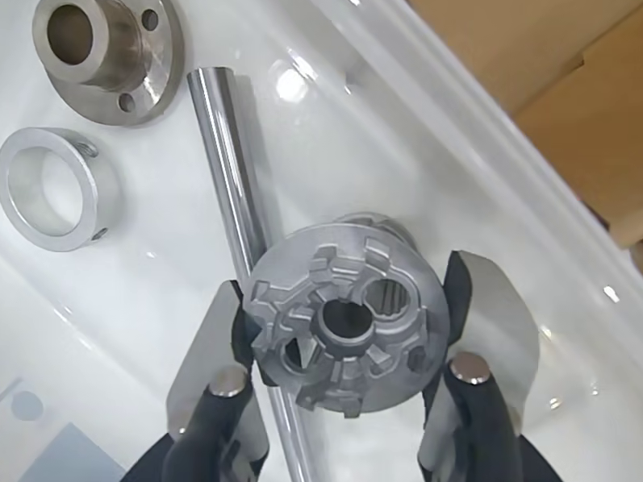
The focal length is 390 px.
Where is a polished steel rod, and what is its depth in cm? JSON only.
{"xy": [231, 160], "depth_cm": 14.4}
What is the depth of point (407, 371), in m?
0.111
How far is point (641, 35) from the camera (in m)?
0.114
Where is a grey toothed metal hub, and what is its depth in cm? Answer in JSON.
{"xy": [338, 292], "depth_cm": 10.8}
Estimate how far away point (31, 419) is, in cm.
21.0
